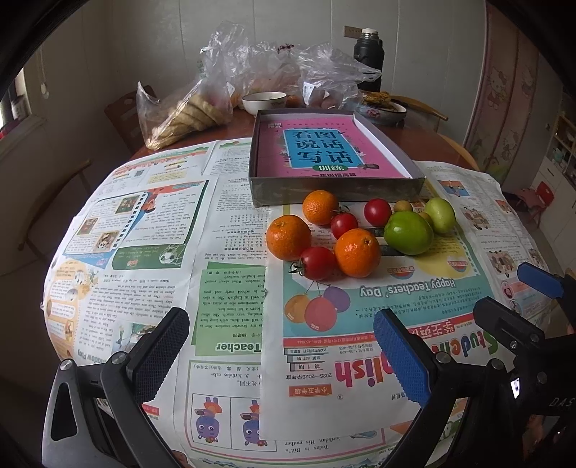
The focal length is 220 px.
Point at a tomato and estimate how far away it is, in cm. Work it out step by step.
Position in the image: (345, 221)
Edge pixels: (331, 230), (355, 216)
Apparent size = √((355 - 331)² + (230 - 216)²) = 28 px
Real size ≈ 2.8 cm
Distance from the camera = focal length · real size / apparent size = 220 · 2.8 / 28 = 22.0 cm
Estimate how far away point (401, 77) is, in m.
0.897
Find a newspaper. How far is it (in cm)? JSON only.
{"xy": [176, 234], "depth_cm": 23.7}
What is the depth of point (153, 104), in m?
0.344
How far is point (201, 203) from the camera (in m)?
0.271
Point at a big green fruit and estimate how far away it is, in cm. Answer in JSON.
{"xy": [409, 233], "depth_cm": 18.9}
